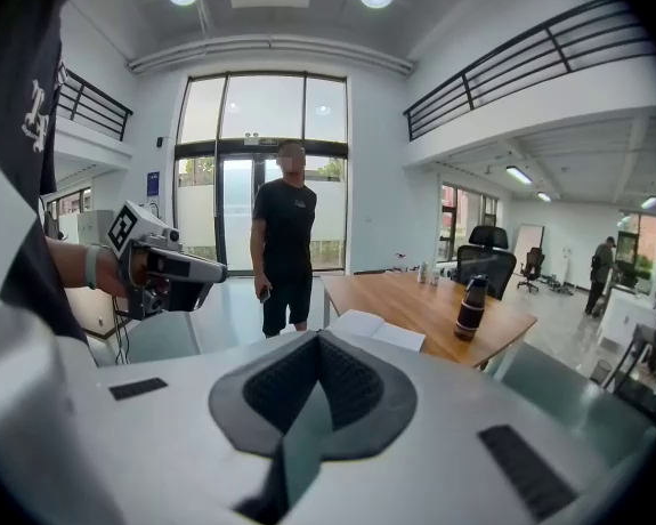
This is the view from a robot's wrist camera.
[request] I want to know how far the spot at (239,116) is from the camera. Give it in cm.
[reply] I'd say 253.9 centimetres.
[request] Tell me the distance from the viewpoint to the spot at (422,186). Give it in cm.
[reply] The spot at (422,186) sits about 352.4 centimetres away.
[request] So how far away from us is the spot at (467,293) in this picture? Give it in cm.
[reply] About 57.0 centimetres.
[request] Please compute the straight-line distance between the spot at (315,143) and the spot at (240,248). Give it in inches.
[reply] They're about 103.8 inches apart.
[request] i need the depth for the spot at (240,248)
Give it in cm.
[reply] Approximately 321.6 centimetres.
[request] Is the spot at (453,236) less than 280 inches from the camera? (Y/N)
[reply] Y
